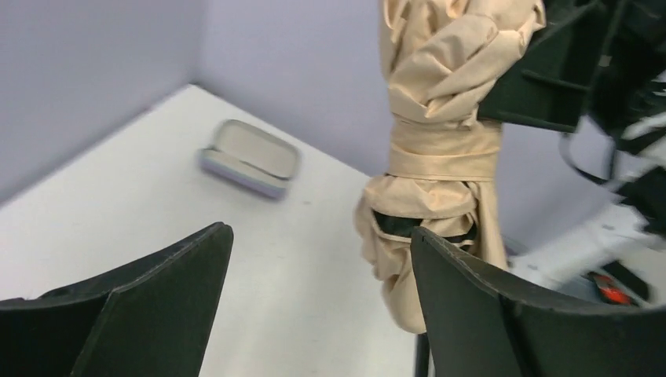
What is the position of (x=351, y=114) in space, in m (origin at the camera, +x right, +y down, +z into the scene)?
(0.049, -0.190, 0.821)

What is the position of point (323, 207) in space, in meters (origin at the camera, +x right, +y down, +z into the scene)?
(-0.017, 0.031, 0.714)

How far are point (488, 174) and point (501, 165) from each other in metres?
0.71

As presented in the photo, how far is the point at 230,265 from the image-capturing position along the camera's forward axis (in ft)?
1.81

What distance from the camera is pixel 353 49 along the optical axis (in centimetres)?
72.6

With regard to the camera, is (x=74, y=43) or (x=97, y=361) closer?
(x=97, y=361)

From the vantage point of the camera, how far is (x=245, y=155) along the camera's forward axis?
2.350 ft

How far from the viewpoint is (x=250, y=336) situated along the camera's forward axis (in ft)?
1.62

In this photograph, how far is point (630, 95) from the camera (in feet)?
0.84

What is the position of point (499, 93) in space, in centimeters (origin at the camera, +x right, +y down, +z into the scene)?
(7.3, -4.4, 14.7)

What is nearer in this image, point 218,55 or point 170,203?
point 170,203

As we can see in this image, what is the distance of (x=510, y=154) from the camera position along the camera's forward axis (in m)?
0.77

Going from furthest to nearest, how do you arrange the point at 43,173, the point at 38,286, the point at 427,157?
1. the point at 43,173
2. the point at 38,286
3. the point at 427,157

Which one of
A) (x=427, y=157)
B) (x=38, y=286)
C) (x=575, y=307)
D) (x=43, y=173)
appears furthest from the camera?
(x=43, y=173)

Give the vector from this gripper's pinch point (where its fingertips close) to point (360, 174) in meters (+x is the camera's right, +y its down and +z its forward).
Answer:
(0.076, -0.061, 0.682)

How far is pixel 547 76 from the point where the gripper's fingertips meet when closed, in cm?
14.2

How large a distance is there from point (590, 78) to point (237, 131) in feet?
2.13

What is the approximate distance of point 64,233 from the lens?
0.49 metres

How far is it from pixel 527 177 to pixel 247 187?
63.8 cm

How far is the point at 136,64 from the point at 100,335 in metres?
0.69

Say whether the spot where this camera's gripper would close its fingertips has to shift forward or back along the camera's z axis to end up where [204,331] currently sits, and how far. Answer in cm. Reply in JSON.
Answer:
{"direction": "back", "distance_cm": 3.0}

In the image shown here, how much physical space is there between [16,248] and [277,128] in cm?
58.0

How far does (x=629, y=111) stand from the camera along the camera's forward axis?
26.0 cm

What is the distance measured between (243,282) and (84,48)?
42.3 centimetres

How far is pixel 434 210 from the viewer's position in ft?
0.50

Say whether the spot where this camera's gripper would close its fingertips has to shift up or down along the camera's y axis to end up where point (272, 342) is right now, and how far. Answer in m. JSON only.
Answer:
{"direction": "down", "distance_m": 0.203}

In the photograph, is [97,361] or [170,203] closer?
[97,361]
